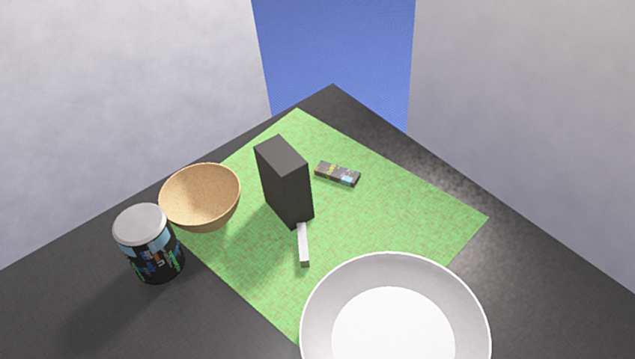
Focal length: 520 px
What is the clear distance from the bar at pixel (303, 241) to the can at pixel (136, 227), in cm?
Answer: 17.5cm
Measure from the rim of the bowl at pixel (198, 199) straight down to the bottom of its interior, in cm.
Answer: 6.3cm
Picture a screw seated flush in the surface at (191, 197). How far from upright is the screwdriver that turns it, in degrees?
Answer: 55 deg
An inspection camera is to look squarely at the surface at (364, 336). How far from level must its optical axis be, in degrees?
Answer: 90 deg
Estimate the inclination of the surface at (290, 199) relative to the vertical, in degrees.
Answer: 0 deg
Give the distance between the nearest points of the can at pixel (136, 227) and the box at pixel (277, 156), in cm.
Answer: 15.4cm
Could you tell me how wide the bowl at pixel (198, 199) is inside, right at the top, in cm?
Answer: 12.3cm
